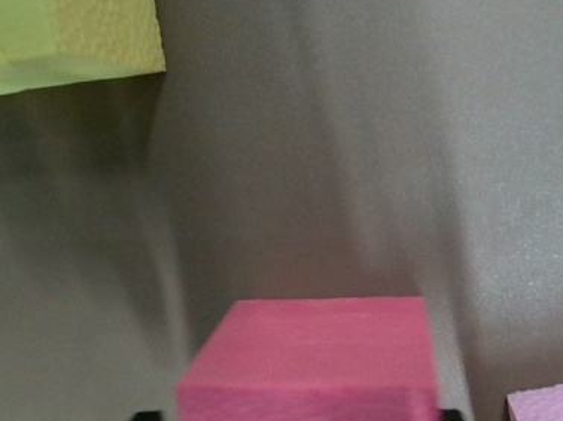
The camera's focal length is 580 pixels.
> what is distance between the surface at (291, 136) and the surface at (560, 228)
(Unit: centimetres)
8.6
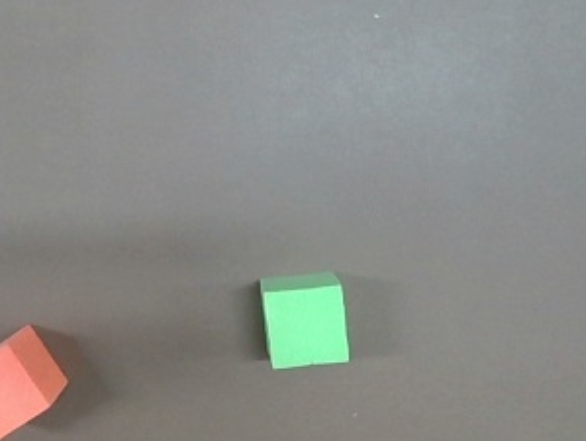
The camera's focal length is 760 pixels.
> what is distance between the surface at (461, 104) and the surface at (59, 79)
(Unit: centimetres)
32.1
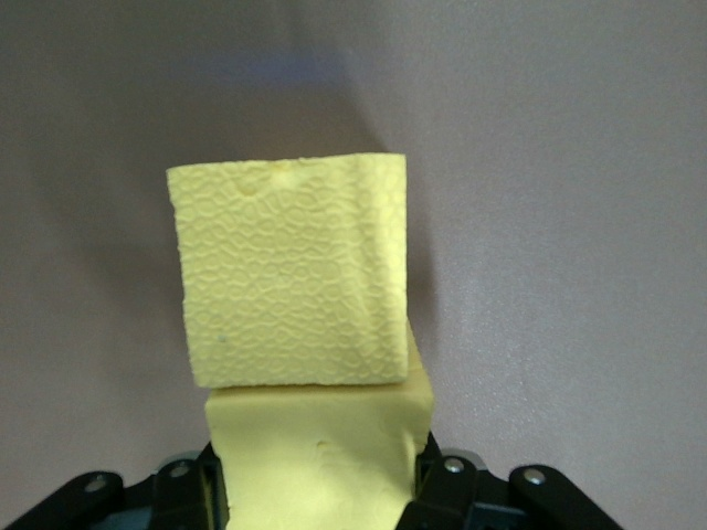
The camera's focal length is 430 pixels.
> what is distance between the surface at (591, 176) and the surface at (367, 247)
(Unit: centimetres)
10.3
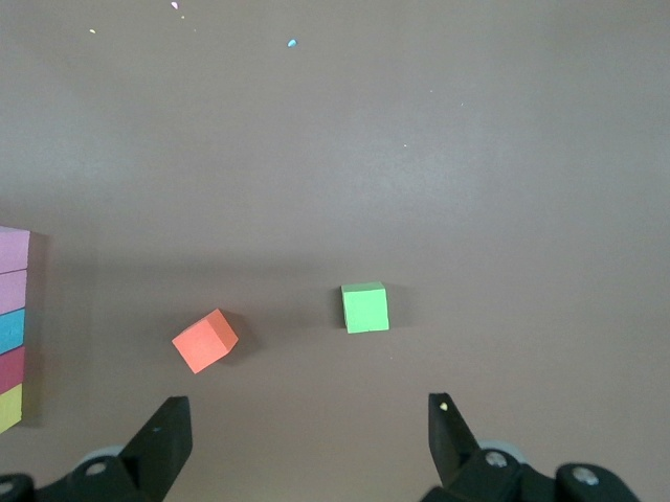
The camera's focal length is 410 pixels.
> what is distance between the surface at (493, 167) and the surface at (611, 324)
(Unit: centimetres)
31.1
